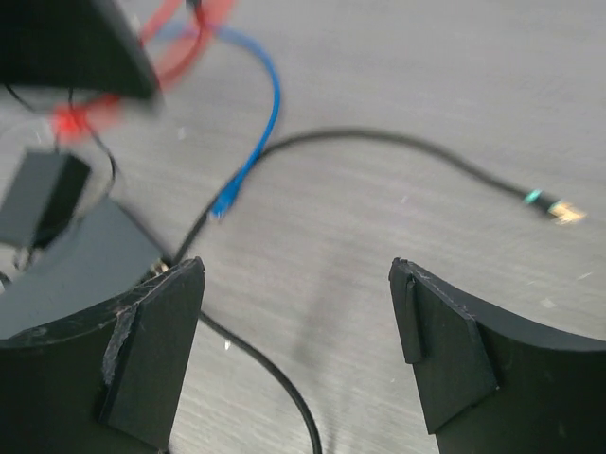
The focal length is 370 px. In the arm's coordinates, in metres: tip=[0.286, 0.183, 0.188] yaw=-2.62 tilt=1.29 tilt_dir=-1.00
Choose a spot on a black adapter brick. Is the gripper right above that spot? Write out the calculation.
Black adapter brick: at (41, 200)
Where the gripper would land: (336, 331)
Error right in the image ≈ -0.281 m
Error up in the image ≈ 0.122 m
Image right, in the arm's axes = (cos(yaw), sin(yaw)) = (cos(-2.62), sin(-2.62)) = (-0.867, -0.498)
Image up, in the arm's axes = (-sin(yaw), cos(yaw)) = (0.498, -0.867)
Move = error right * image right + error up * image up = -0.281 * (-0.867, -0.498) + 0.122 * (0.498, -0.867) = (0.304, 0.034) m
Target = tip + move = (0.286, 0.183) + (0.304, 0.034) = (0.590, 0.217) m
Length of the move = sqrt(0.304^2 + 0.034^2) = 0.306 m
Lined up (within 0.02 m)? 0.306 >= 0.02, so no
